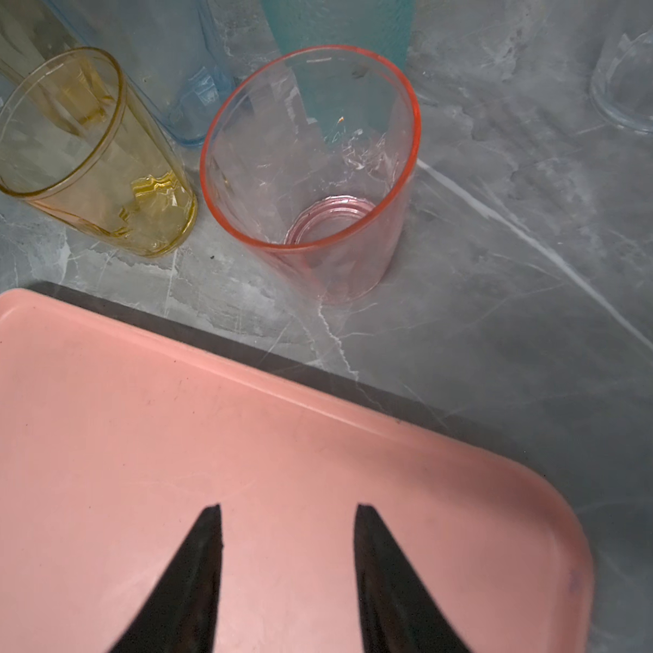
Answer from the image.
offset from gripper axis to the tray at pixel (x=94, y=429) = left 4.6 inches and down 3.0 inches
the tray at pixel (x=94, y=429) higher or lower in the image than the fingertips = higher
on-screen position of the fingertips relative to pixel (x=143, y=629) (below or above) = above
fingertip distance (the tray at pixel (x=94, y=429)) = 7.1 inches
